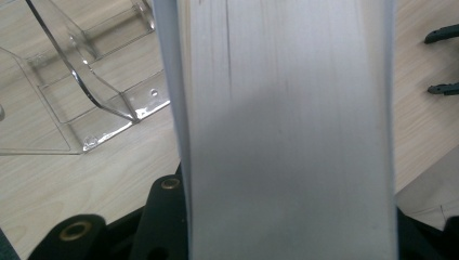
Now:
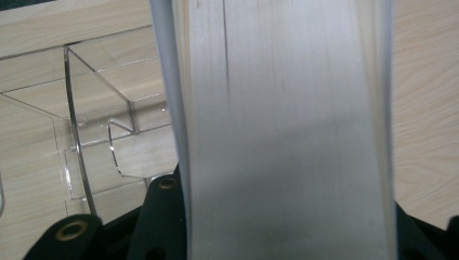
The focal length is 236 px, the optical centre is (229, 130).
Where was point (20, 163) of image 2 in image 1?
[1, 109]
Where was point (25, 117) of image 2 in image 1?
out of view
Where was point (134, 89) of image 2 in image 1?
[83, 20]
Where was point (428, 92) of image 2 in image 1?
out of view
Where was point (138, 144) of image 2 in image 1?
[103, 67]
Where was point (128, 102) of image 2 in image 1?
[81, 32]
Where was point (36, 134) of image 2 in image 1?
[5, 81]
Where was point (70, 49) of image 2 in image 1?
out of view
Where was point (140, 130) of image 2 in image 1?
[101, 54]
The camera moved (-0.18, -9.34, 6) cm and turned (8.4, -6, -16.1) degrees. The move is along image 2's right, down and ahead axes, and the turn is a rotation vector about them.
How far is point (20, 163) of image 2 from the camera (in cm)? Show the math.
In image 1: (1, 109)
Lens distortion: small
With the camera's turn undone = (1, 109) rotated by (-8.4, 6, 16.1) degrees = (56, 91)
Parallax in y = 91 − 163 = -72 px
Pixels from centre = 91 − 130 = -39 px
Depth = (focal length × move down − pixels from centre × move ahead) ÷ parallax = (236 × (-9.34) − (-39) × 6) ÷ (-72) = (-2204.24 − (-234)) ÷ (-72) = -1970.24 ÷ (-72) = 27.4 cm
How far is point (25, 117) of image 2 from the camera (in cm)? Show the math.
In image 1: out of view, so can't triangulate
Depth ≈ 27.6 cm
